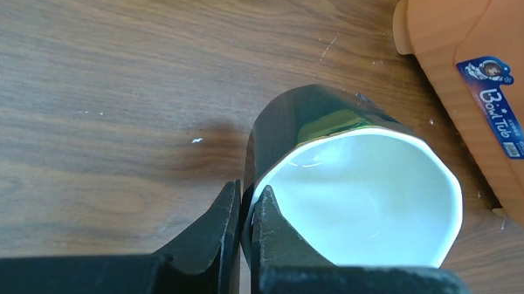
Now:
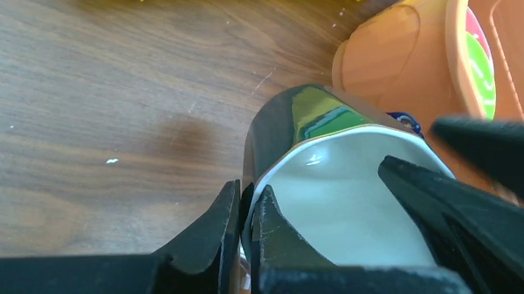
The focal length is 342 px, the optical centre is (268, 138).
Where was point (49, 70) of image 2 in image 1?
[128, 53]
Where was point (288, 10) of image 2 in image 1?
out of view
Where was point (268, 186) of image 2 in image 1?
moved
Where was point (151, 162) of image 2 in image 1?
[234, 138]
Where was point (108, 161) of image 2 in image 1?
[194, 141]
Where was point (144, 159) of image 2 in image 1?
[227, 135]
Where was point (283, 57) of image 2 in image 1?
[344, 20]
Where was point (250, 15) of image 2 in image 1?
out of view
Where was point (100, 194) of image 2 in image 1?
[190, 175]
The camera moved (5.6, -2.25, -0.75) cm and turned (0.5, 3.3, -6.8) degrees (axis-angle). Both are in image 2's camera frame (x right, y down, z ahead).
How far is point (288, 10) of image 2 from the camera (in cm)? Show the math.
In image 1: out of view, so can't triangulate
Depth ≈ 36.5 cm
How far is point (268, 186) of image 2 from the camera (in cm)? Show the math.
In image 1: it moved, so can't triangulate
Depth ≈ 12.3 cm
